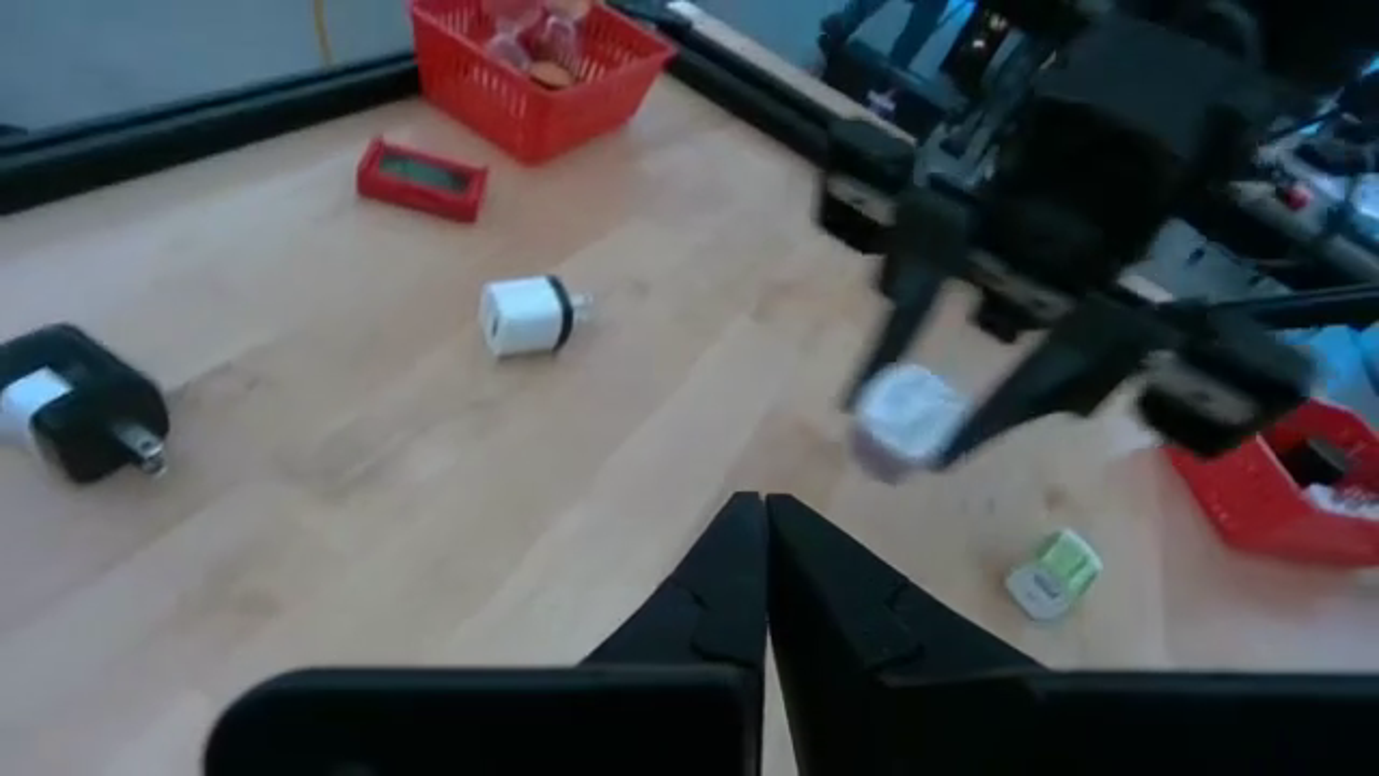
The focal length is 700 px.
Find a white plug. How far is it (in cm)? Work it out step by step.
Position in the image: (533, 311)
Opposite edges: (531, 279), (538, 352)
Size in pixels = √((538 - 531)² + (352 - 279)²) = 73 px
Physical size ≈ 3.3 cm
Distance from the camera = focal length · physical size / size in pixels = 700 · 3.3 / 73 = 31.6 cm
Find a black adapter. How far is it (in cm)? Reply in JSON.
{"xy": [82, 408], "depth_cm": 20.8}
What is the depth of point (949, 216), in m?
0.24
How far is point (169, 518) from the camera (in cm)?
22.6
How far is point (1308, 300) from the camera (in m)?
0.48
